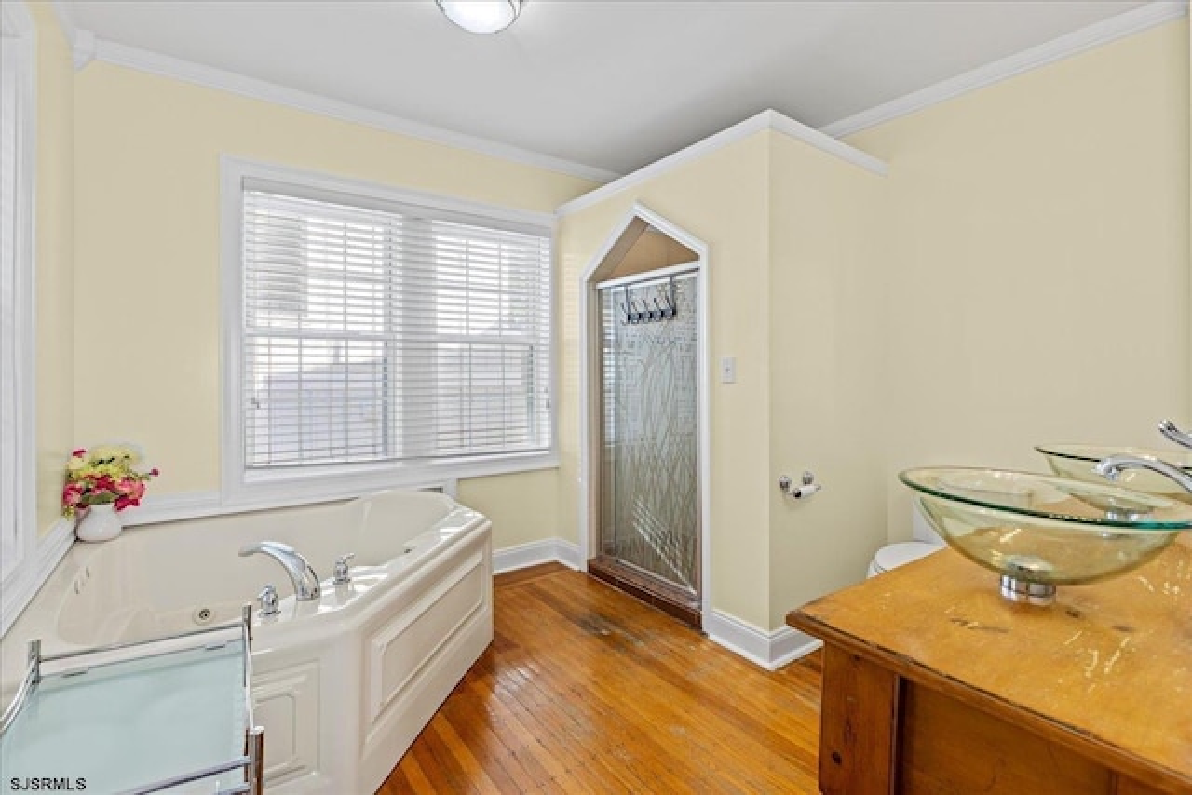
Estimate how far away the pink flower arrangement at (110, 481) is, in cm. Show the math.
Opposite edges: (64, 473), (159, 473)
Physical span ~ 38.0 cm
Span in pixels = 159 - 64 = 95 px
Focal length ~ 570 px
Distance from the camera = focal length * physical span / span in pixels = 570 * 38.0 / 95 = 228.0 cm
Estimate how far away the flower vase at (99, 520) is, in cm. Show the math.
Opposite edges: (76, 524), (123, 524)
Physical span ~ 18.6 cm
Span in pixels = 123 - 76 = 47 px
Distance from the camera = focal length * physical span / span in pixels = 570 * 18.6 / 47 = 225.6 cm
